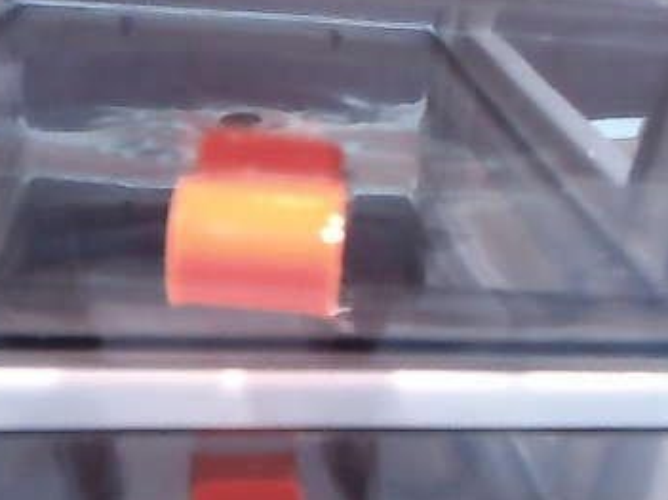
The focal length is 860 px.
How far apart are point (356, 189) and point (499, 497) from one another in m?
0.050

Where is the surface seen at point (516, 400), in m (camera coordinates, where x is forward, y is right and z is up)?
(0.109, 0.023, -0.019)

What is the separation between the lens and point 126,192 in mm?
97

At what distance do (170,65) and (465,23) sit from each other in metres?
0.031

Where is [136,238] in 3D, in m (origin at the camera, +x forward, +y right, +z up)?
(0.098, -0.022, 0.001)

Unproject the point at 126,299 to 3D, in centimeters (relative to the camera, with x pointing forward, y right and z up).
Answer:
(9.9, -2.4, -0.6)

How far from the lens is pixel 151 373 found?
0.325ft

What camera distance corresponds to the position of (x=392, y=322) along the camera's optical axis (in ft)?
0.341

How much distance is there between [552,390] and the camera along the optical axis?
0.109m

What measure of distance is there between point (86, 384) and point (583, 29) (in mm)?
67

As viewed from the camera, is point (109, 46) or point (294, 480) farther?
point (294, 480)

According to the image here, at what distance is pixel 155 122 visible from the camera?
0.319 ft

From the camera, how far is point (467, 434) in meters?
0.112

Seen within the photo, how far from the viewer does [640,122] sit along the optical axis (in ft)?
0.328

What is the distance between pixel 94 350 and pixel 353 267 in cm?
3.2

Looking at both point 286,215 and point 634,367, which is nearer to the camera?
point 286,215

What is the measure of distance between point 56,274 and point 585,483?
0.248ft

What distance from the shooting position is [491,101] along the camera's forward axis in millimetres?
99

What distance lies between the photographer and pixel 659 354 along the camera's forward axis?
111 mm

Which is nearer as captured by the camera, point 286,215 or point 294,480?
point 286,215

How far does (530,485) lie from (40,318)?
0.224 feet
